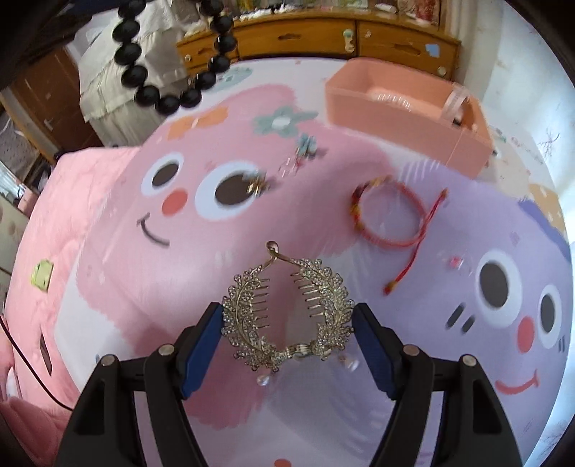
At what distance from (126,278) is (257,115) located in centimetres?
24.3

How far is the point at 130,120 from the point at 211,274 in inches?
65.25

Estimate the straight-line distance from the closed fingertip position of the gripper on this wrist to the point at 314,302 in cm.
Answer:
2.0

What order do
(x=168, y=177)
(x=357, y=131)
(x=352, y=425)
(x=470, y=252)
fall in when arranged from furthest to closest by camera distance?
(x=168, y=177)
(x=357, y=131)
(x=470, y=252)
(x=352, y=425)

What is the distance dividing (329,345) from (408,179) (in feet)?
0.502

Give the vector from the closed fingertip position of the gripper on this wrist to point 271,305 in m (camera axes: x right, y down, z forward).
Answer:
(-0.012, 0.003, 0.018)

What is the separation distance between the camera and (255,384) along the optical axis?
0.416 feet

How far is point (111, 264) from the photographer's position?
0.190 m

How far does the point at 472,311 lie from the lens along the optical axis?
0.382ft

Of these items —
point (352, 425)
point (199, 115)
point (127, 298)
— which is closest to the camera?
point (352, 425)

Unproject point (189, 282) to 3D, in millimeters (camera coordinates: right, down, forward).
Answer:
(-80, 28, 164)

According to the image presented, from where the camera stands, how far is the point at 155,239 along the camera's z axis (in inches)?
7.46

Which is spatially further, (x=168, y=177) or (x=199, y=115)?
(x=199, y=115)

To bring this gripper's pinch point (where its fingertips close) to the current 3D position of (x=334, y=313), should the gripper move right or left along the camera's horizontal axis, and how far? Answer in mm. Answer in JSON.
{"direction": "right", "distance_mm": 25}

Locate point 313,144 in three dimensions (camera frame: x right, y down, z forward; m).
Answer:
(0.023, -0.095, 0.186)

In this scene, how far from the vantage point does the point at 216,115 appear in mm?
260

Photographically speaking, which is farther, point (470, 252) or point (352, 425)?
point (470, 252)

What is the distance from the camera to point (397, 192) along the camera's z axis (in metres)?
0.165

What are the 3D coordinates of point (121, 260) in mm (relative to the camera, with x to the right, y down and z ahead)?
(-182, 14, 189)

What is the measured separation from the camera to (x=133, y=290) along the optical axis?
172mm

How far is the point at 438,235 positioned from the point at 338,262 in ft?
0.281

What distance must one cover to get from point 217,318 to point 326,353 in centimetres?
6.3

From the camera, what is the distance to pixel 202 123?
25.9 cm

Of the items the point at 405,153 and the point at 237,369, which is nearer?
the point at 237,369

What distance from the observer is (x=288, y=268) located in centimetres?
15.5

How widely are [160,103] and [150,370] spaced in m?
0.122

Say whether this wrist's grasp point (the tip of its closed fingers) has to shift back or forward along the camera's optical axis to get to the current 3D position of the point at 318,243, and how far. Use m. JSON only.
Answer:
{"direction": "forward", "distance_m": 0.030}
